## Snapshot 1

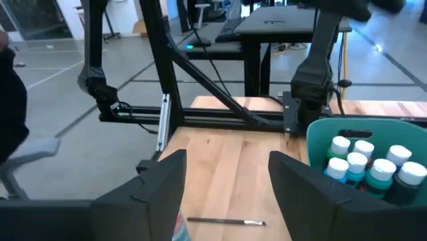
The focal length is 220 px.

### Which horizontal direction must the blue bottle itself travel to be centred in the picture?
left

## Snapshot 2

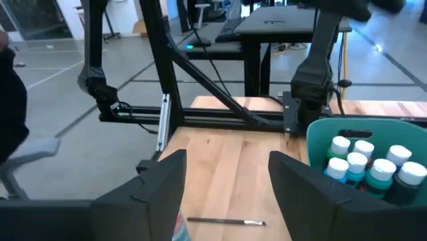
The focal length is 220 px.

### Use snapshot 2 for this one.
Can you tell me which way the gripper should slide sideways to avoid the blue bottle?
left

